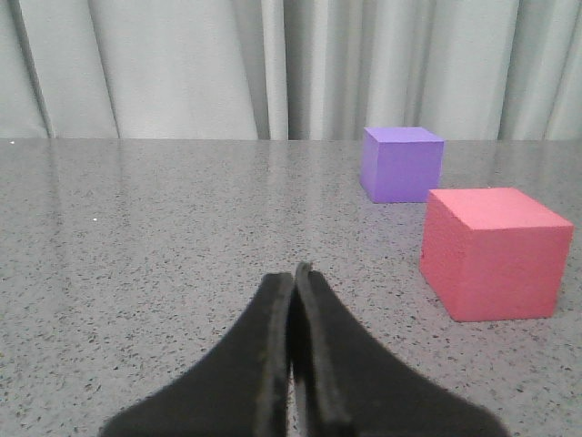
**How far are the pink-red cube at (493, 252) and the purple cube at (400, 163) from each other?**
roughly 0.180 metres

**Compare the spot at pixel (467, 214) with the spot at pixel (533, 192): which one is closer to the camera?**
the spot at pixel (467, 214)

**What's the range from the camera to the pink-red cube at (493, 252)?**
roughly 0.240 metres

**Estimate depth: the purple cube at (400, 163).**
roughly 0.409 metres

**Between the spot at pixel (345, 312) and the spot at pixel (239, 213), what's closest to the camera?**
the spot at pixel (345, 312)

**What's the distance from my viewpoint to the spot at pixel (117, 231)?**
roughly 0.361 metres

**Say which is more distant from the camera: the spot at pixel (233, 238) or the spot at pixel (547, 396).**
the spot at pixel (233, 238)

